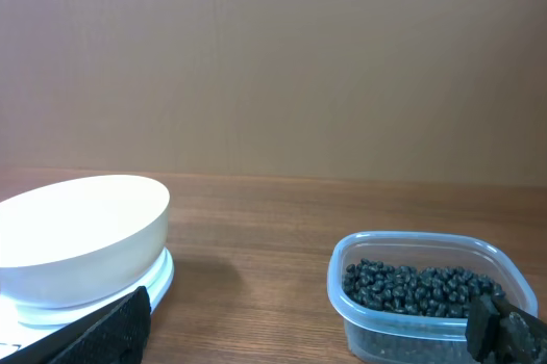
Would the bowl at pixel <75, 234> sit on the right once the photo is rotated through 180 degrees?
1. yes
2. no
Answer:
1
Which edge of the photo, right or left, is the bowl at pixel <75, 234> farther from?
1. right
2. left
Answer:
1
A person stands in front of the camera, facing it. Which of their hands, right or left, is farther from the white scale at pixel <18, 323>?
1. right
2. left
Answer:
2
